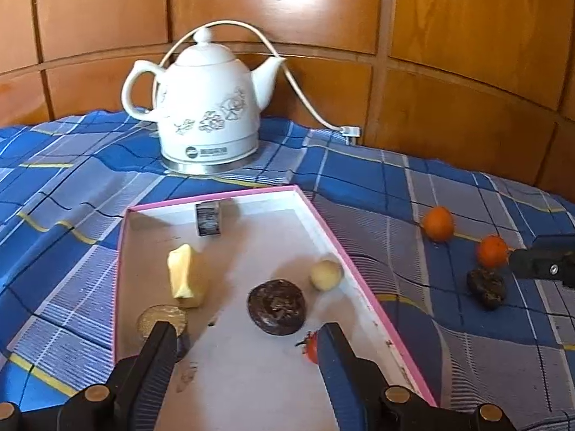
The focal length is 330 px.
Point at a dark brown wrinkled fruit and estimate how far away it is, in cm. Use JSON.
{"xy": [276, 304], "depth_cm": 23.4}
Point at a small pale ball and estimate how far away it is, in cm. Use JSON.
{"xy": [327, 273], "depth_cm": 26.5}
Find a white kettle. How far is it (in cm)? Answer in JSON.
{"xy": [210, 105], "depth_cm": 39.2}
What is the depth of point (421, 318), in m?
0.236
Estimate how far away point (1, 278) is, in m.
0.287
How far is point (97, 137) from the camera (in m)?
0.582
